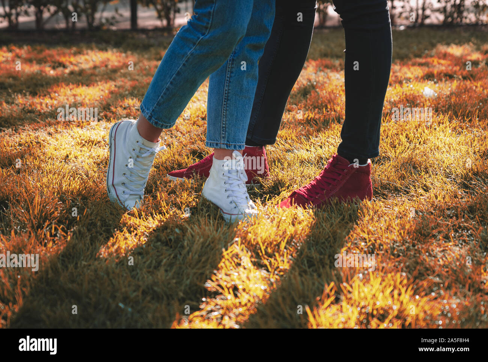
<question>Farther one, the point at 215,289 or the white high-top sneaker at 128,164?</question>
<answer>white high-top sneaker at 128,164</answer>
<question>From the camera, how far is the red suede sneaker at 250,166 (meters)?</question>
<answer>1.66</answer>
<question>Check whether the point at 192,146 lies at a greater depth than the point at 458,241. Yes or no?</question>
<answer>Yes</answer>
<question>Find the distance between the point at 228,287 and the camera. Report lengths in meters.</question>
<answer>1.24</answer>
